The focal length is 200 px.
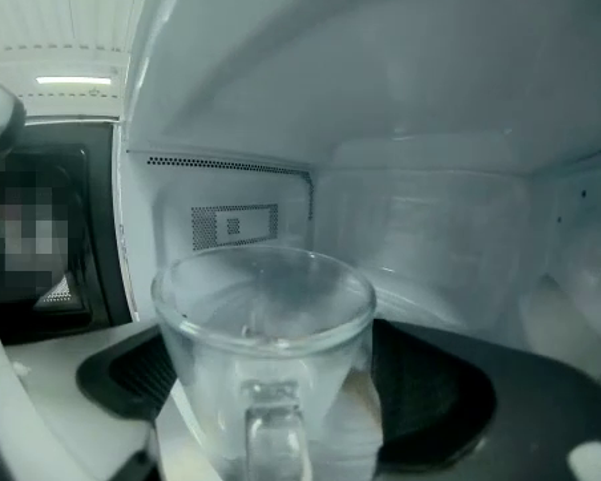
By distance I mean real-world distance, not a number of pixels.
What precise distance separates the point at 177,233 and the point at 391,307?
0.26m

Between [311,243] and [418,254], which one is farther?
[311,243]

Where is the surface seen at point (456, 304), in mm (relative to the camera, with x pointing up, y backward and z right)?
(-75, -201, 179)

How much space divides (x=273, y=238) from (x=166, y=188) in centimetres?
17.2

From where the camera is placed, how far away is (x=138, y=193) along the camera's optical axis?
0.13 metres

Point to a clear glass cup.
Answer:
[263,339]

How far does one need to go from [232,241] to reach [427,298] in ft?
0.83

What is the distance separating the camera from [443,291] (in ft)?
0.71

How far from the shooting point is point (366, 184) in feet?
0.84

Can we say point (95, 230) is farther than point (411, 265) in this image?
No

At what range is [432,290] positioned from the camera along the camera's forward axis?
0.736 feet

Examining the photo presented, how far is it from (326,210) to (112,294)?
29.1cm

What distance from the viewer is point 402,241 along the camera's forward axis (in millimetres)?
248

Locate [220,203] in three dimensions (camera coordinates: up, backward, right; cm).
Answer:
(4.3, -22.5, -9.6)

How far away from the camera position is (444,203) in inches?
7.93

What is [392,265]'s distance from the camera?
26.1 centimetres

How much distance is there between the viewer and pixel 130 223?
137 millimetres

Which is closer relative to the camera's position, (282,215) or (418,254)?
(418,254)
